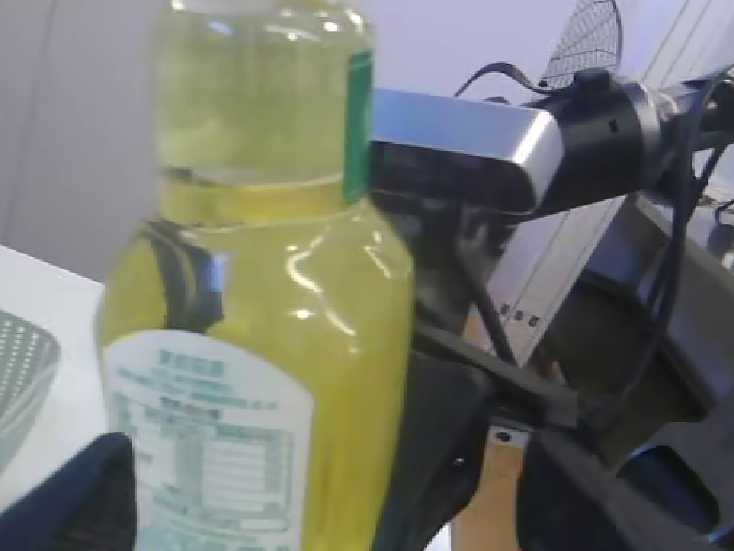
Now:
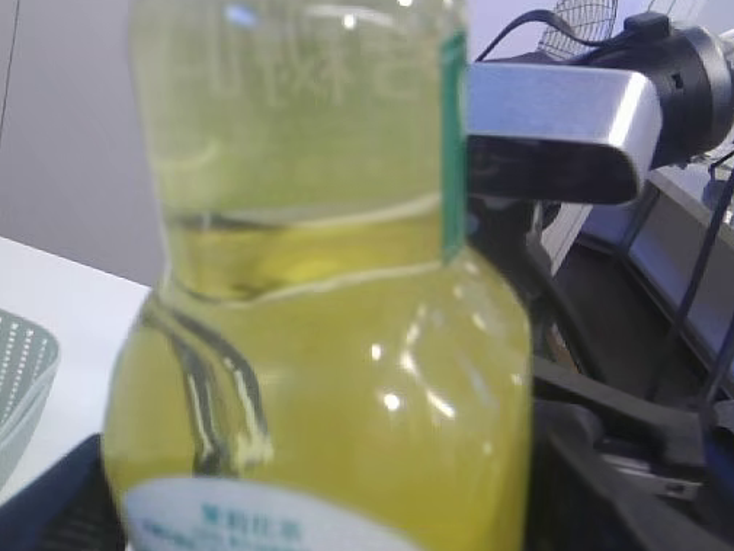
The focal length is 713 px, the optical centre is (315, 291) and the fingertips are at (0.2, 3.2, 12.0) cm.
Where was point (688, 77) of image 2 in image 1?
[622, 123]
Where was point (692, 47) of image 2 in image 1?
[628, 98]
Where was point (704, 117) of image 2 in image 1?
[636, 156]
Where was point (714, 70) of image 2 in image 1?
[645, 118]
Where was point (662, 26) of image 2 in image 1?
[602, 81]
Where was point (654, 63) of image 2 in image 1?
[594, 110]
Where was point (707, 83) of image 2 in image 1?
[638, 129]
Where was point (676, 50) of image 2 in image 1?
[614, 100]
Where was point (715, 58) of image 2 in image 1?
[648, 109]
